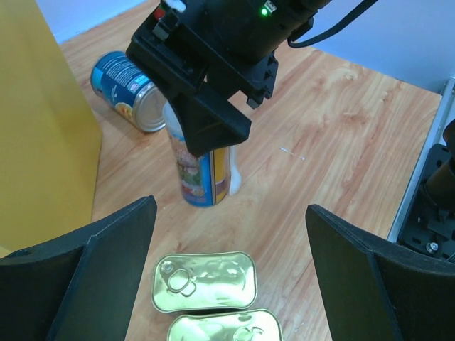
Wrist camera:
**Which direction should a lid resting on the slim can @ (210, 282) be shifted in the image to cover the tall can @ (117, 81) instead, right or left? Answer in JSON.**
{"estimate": "left"}

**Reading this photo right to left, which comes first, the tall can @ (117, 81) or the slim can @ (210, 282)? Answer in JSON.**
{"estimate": "the slim can"}

